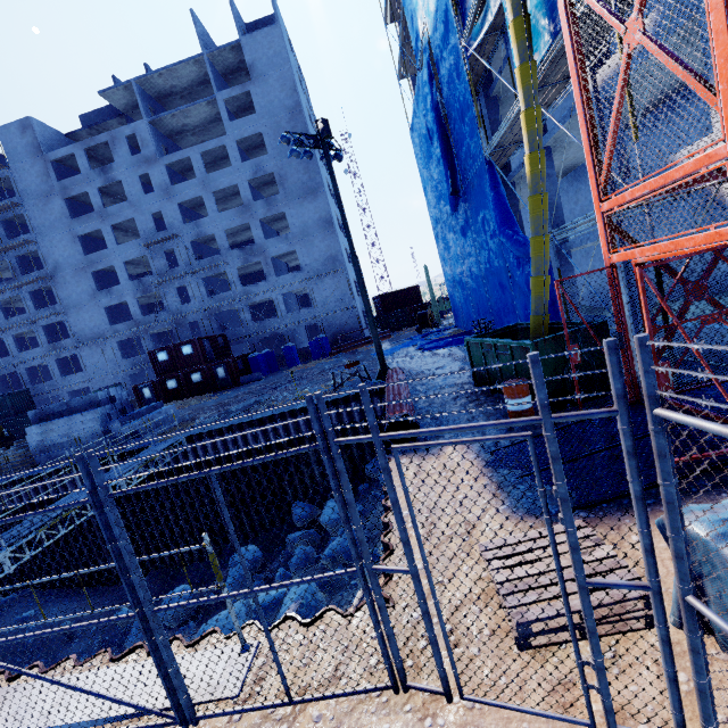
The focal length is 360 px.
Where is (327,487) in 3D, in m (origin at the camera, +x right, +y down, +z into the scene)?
(-1.70, 5.66, 16.70)

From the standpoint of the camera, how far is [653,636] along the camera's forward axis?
9.88 feet

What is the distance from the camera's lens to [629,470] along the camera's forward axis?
207 cm

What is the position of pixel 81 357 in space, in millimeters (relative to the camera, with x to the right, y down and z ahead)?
(-32421, -718, 41750)

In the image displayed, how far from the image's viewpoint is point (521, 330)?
11.4m

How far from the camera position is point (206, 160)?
40594 millimetres

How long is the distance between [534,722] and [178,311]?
44.4 metres

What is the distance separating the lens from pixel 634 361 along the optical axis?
21.8 ft

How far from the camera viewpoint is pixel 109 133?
38000 mm

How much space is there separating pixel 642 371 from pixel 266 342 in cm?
4882

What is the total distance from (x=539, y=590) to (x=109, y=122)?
58059 mm

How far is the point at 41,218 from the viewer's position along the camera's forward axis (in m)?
39.8

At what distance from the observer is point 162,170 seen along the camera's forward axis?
38.2 meters

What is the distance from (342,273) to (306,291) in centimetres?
1195

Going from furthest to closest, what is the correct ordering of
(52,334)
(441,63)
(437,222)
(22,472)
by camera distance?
(52,334)
(437,222)
(441,63)
(22,472)

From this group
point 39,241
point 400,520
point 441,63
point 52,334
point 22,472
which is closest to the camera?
point 400,520

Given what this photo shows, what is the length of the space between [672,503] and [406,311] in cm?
4413

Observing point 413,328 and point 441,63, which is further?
point 413,328

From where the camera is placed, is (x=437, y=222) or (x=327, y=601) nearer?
(x=327, y=601)

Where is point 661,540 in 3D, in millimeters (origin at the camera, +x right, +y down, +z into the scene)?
(3253, 1934, 3980)

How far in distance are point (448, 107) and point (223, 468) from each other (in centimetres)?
1993

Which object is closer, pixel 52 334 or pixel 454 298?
pixel 454 298

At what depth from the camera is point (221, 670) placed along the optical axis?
386 centimetres
